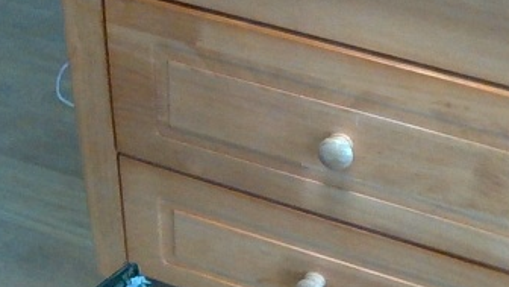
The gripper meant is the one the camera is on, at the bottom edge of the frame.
> gap between jaw tips and the drawer @ column 347, row 131? Answer in centimetres. Use a full sentence.
Measured from the fingertips, the drawer @ column 347, row 131 is 33.2 cm away.
